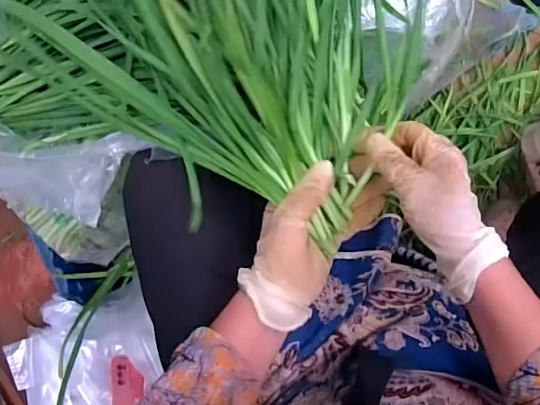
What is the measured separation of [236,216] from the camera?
0.45 metres

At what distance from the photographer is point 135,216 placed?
46.1cm

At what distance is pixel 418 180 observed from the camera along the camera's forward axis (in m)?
0.35

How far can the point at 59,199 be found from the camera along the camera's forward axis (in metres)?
0.44

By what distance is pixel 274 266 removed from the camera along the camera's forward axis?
380mm

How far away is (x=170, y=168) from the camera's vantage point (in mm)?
440

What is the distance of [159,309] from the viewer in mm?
469

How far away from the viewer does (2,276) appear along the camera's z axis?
36.19 inches

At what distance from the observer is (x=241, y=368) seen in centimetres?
37.6
